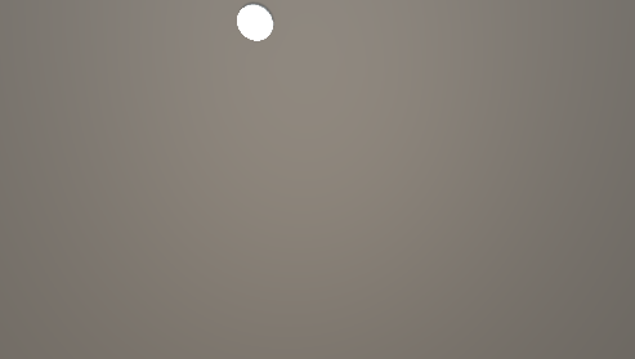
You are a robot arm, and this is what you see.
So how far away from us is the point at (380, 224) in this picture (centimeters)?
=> 42.9 cm
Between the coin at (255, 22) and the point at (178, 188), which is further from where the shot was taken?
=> The point at (178, 188)
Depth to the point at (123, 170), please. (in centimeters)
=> 43.7 cm
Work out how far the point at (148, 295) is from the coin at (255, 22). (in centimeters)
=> 24.6 cm
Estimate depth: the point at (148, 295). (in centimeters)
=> 49.8 cm
